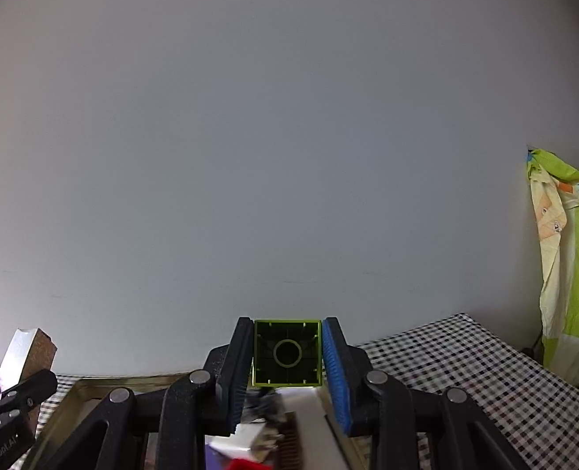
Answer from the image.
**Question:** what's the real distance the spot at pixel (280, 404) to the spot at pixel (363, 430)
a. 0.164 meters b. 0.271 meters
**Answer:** a

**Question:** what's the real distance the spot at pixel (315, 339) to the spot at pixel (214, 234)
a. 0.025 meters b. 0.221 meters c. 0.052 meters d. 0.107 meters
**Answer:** b

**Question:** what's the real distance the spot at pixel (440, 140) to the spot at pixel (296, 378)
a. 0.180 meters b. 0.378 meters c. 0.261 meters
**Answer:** b

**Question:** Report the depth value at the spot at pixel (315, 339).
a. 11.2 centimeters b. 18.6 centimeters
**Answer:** a

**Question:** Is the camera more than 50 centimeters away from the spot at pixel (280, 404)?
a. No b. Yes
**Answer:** a

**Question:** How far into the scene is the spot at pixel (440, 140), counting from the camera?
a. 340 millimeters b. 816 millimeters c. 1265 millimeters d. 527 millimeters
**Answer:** a

